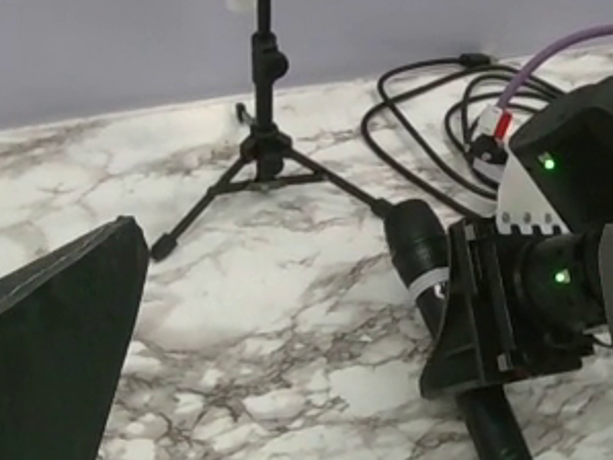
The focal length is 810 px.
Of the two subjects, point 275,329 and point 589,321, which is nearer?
point 589,321

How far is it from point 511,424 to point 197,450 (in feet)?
0.65

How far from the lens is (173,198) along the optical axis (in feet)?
2.28

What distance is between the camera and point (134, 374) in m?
0.57

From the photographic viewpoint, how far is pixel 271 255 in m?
0.65

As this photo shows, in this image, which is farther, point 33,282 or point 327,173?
point 327,173

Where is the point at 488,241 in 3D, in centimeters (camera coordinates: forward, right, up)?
(48.0, 11.0, -0.7)

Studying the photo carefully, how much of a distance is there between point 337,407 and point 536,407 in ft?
0.46

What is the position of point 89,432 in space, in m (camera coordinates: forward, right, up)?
(0.133, -0.033, -0.031)

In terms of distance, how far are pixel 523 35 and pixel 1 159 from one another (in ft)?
1.79

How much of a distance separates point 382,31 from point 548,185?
44.1 cm

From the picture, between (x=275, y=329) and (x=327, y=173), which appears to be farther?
(x=327, y=173)

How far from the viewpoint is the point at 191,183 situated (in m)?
0.71

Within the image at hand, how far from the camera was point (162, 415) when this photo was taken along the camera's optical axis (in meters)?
0.55

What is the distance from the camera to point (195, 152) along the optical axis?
2.419ft

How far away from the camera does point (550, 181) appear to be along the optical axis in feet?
1.32

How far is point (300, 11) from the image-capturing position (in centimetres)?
75.9

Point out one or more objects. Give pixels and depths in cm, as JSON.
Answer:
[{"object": "microphone", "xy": [499, 434], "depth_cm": 50.5}]
